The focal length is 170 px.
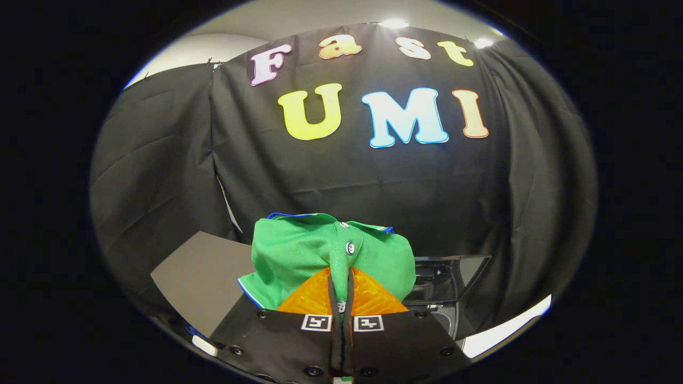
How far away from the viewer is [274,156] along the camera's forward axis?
827 mm

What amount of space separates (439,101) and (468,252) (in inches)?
41.85

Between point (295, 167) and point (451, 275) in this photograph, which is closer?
point (451, 275)

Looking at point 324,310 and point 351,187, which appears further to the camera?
point 351,187

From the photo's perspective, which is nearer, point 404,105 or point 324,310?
point 324,310

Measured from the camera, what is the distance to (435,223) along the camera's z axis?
0.84m

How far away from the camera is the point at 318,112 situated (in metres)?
0.73

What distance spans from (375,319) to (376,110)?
816 millimetres

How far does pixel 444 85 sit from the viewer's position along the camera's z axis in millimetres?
557

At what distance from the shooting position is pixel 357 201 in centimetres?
85.7

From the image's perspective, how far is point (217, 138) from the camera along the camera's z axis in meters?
0.75

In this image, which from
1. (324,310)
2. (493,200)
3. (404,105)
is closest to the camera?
(324,310)

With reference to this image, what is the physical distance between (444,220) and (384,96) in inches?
30.15

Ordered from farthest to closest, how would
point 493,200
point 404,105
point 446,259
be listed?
point 493,200, point 404,105, point 446,259

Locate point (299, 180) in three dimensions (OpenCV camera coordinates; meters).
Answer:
(-0.241, -0.111, 0.871)

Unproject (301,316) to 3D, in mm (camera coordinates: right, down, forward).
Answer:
(-22, 65, 64)

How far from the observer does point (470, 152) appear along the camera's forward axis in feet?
2.21

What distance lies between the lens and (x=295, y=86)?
673 mm

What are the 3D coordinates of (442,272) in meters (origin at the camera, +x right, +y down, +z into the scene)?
(0.183, 0.161, 0.269)

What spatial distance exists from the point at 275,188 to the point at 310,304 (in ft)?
3.00

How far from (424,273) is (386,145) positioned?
63.7 cm

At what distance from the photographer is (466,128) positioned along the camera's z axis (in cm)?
62.5

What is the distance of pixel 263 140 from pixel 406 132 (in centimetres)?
70.3
